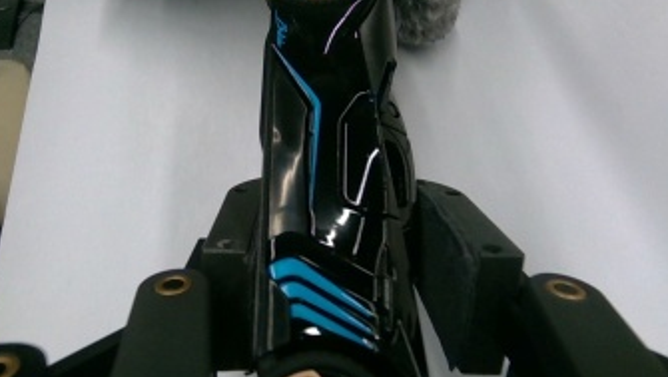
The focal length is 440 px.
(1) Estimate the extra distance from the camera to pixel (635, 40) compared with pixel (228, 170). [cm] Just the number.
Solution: 3.9
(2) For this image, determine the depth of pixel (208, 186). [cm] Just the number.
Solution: 14.4
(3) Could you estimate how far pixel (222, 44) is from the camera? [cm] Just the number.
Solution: 17.5
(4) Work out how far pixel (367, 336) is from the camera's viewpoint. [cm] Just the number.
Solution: 6.3
